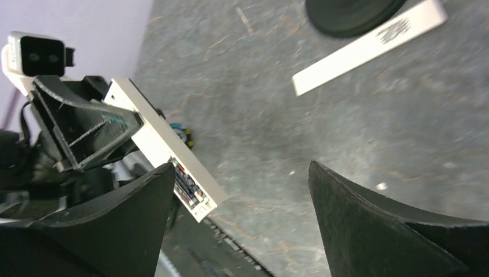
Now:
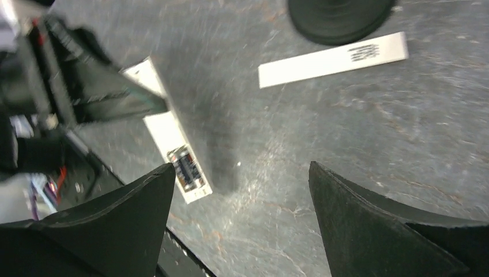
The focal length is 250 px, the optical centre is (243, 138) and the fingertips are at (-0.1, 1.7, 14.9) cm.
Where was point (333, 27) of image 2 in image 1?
[355, 17]
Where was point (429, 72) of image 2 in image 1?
[480, 26]
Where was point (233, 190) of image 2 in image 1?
[291, 199]
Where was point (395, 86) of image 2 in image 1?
[441, 54]
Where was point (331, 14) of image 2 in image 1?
[350, 6]
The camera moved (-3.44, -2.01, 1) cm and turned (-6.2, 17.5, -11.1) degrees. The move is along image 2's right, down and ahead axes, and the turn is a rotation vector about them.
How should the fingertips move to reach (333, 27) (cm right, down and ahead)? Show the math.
Match in image 1: (355, 17)
Lens distortion: small
Corrected for the turn = (355, 17) rotated by (6.2, -17.5, 11.1) degrees = (298, 12)
Shift in x = 298 − 333 = -35 px
Pixels from centre = 298 − 243 = 55 px
Depth = (focal length × move right − pixels from centre × move ahead) ÷ shift = (250 × (-3.44) − 55 × 1) ÷ (-35) = (-860 − 55) ÷ (-35) = -915 ÷ (-35) = 26.1 cm
Right of the camera ≈ 9.5 cm
Down from the camera ≈ -11.7 cm
Offset = (right, down, depth) − fingertips = (9.5, -11.7, 26.1) − (-0.1, 1.7, 14.9) = (9.6, -13.4, 11.2) cm
Between the fingers? no
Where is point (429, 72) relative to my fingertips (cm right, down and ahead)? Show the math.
Match in image 1: (480, 26)
Lens distortion: small
Corrected for the turn = (480, 26) rotated by (6.2, -17.5, 11.1) degrees = (386, 53)
Shift in x = 386 − 429 = -43 px
Pixels from centre = 386 − 243 = 143 px
Depth = (focal length × move right − pixels from centre × move ahead) ÷ shift = (250 × (-3.44) − 143 × 1) ÷ (-43) = (-860 − 143) ÷ (-43) = -1003 ÷ (-43) = 23.3 cm
Right of the camera ≈ 17.6 cm
Down from the camera ≈ -6.3 cm
Offset = (right, down, depth) − fingertips = (17.6, -6.3, 23.3) − (-0.1, 1.7, 14.9) = (17.7, -8.0, 8.4) cm
Between the fingers? no
